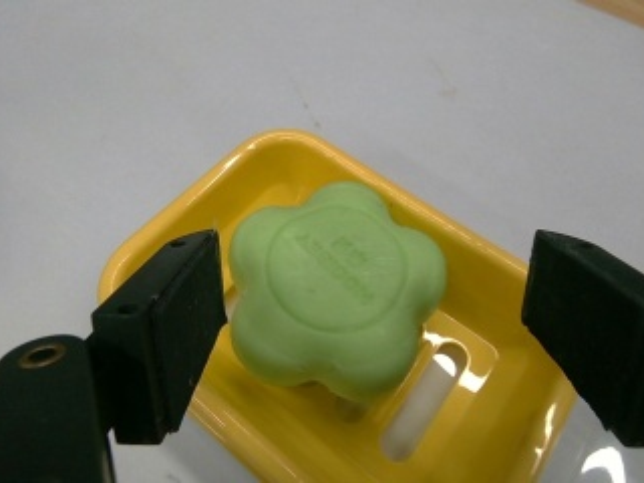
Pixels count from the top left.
[request] Give me the range from the camera to the point at (x=445, y=89). Tell me briefly.
[reply] The depth is 0.221 metres.
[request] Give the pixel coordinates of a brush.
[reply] I can't see the brush here.
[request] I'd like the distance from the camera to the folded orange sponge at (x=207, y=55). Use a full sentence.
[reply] No folded orange sponge in view, so I can't say.
[request] So is the green flower-shaped soap at (x=337, y=288) further from the camera than 0.2 metres, would you say?
[reply] No
